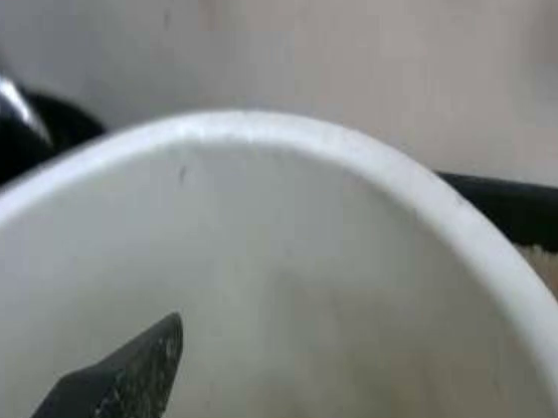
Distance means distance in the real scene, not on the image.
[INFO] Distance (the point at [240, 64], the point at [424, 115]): 170 millimeters
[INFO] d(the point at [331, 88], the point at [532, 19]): 169 millimeters
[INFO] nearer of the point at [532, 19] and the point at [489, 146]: The point at [532, 19]
